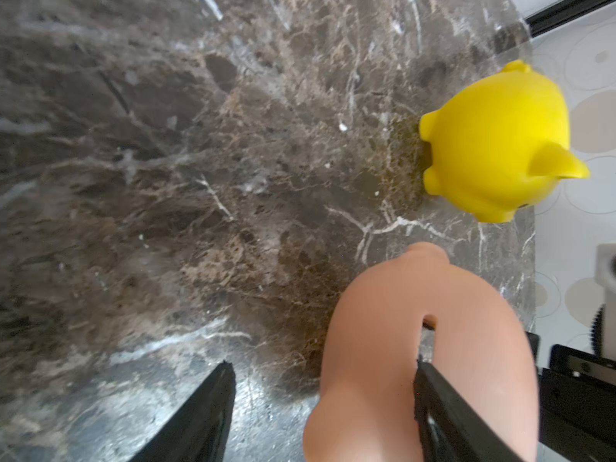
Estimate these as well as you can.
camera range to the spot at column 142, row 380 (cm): 12
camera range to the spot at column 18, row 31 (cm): 10
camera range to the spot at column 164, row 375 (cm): 12
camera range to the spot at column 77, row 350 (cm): 11
